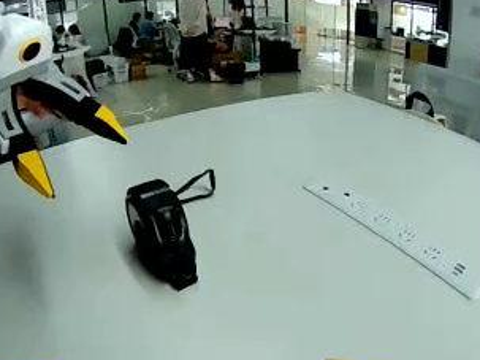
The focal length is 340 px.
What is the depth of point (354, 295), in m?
0.30
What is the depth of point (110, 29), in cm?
532.1
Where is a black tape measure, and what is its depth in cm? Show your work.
Position in the image: (156, 216)
Edge pixels: (169, 187), (187, 286)
Apparent size = √((187 − 169)² + (286 − 187)²) = 101 px
Actual size ≈ 10.0 cm
Distance = focal length × actual size / apparent size = 340 × 10.0 / 101 = 33.7 cm
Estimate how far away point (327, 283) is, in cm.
31.7
